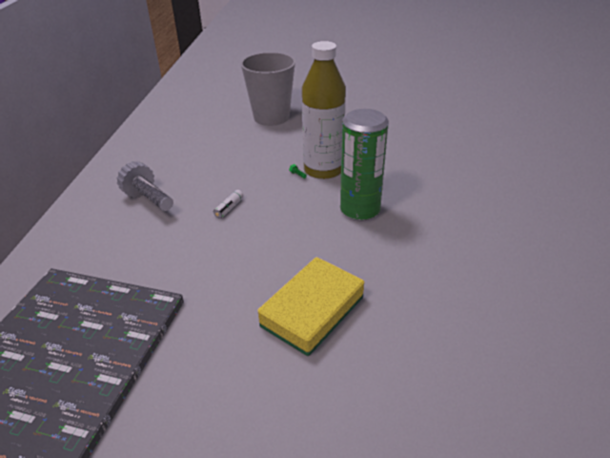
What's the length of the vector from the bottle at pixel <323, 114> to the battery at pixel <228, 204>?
17 cm
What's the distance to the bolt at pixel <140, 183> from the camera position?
68 cm
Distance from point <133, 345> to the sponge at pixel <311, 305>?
18 cm
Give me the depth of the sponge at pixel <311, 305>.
51 cm
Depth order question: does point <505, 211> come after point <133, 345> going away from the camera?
yep
